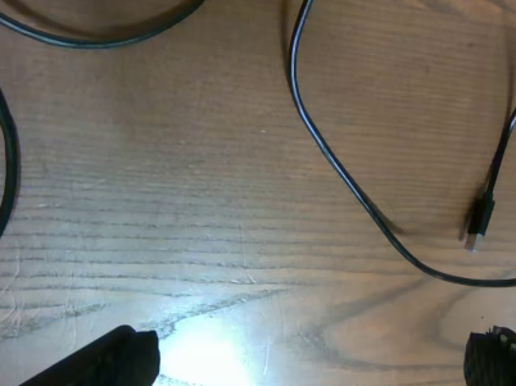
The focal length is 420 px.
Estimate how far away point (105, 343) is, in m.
0.084
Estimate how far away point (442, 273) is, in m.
0.311
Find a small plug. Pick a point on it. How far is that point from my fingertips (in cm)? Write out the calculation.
Where the fingertips would meet: at (311, 352), depth ≈ 9.5 cm
Small plug: at (484, 204), depth ≈ 30.7 cm
Ahead = object depth − fingertip depth = 30.7 − 9.5 = 21.2 cm
Right of the fingertips ≈ 12.6 cm
Down from the fingertips ≈ -3.4 cm
Distance = √(ahead² + right² + down²) = √(21.2² + 12.6² + (-3.4)²) = 24.9 cm
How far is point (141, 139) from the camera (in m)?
0.220
